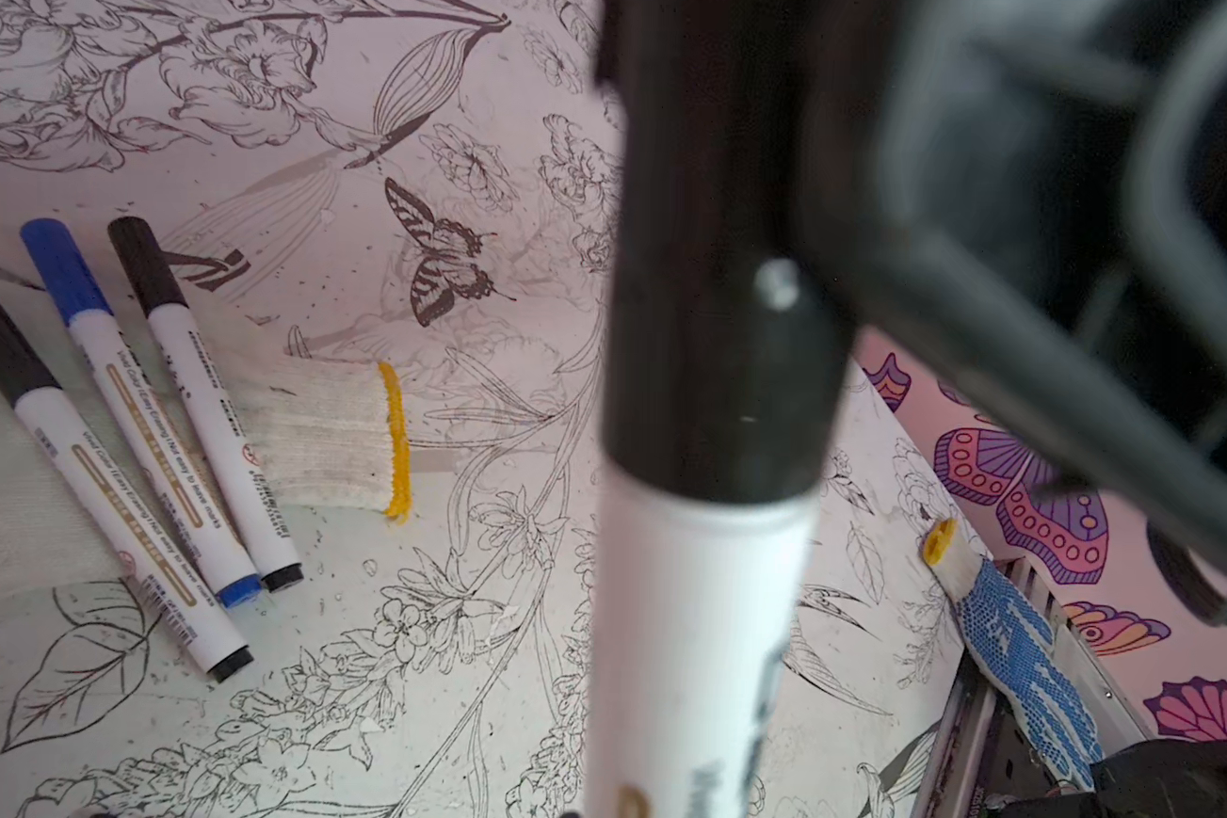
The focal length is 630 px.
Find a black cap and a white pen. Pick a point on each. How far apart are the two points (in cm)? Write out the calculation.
Black cap: pixel (7, 358), depth ≈ 19.9 cm
White pen: pixel (176, 479), depth ≈ 21.0 cm
Difference in the image plane ≈ 5.8 cm
Depth difference = 21.0 - 19.9 = 1.1 cm
Distance = sqrt(difference in the image plane^2 + depth difference^2) = sqrt(5.8^2 + 1.1^2) = 5.9 cm
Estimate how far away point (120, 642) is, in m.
0.201
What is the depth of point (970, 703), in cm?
46.8
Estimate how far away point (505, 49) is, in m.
0.475
